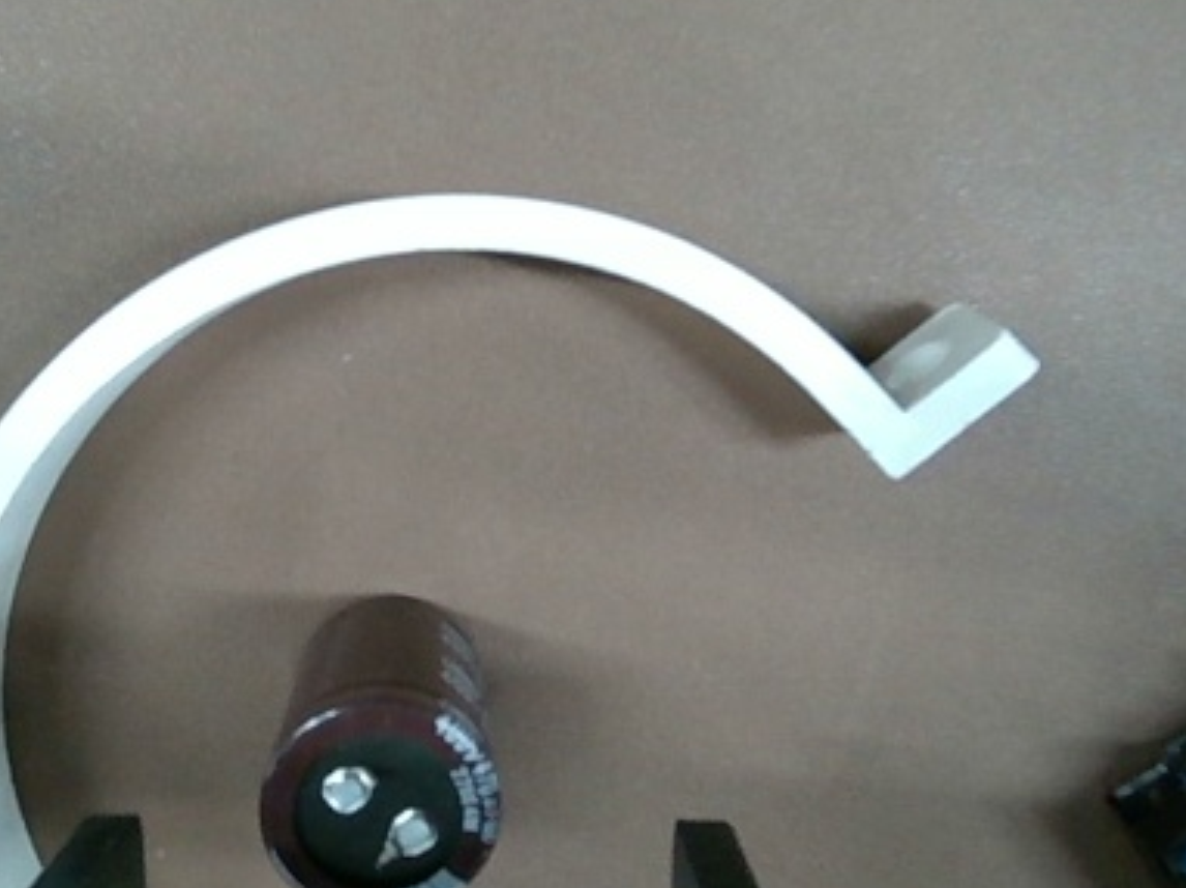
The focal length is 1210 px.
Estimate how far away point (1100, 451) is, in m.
0.194
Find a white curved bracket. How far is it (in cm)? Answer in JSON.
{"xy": [116, 349], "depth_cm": 16.0}
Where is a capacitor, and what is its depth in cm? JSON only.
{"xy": [386, 759], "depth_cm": 14.9}
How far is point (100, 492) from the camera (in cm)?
18.8
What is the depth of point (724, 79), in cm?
18.0
